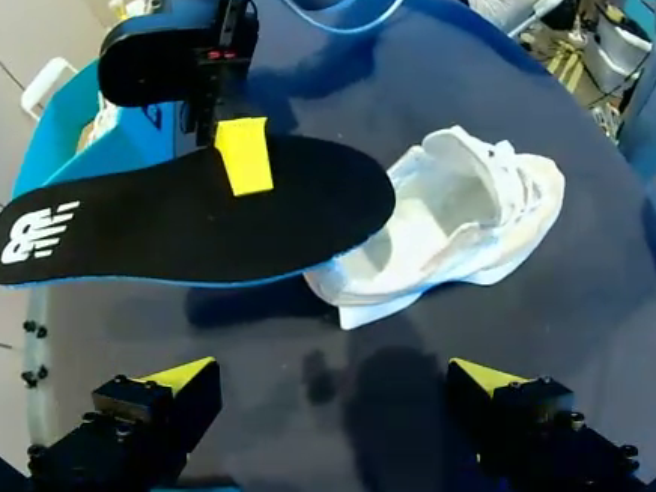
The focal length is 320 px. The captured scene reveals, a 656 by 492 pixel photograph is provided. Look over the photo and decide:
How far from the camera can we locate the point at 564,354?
0.813 ft

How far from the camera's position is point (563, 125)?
13.59 inches

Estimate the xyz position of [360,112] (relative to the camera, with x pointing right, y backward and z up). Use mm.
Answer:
(44, -412, 185)

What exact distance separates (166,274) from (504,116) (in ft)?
1.450

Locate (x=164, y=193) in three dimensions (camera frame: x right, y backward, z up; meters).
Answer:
(-0.081, -0.142, 0.026)

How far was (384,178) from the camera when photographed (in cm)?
19.6

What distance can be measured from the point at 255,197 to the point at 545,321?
0.987 feet

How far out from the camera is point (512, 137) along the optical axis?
35.3 cm

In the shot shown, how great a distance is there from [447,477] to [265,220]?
0.938 ft

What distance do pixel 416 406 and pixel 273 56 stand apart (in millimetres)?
590

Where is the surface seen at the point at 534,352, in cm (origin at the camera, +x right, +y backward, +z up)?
(20.7, -25.8, -10.8)

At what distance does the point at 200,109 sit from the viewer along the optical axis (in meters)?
0.201

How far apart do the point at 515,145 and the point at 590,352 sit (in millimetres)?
272

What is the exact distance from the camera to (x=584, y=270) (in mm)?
273

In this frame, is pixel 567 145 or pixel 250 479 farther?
pixel 567 145

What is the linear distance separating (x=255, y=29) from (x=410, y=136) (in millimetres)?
269

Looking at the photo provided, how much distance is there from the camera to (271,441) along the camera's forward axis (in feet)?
0.902

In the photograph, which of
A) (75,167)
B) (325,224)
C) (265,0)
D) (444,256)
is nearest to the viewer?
(325,224)

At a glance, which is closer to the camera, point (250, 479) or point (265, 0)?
point (250, 479)

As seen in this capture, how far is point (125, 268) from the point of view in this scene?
0.121 metres

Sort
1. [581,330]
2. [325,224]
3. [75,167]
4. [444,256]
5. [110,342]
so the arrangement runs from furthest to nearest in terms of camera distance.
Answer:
1. [110,342]
2. [75,167]
3. [581,330]
4. [444,256]
5. [325,224]

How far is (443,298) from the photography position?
0.300m

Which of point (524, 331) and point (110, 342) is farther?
point (110, 342)
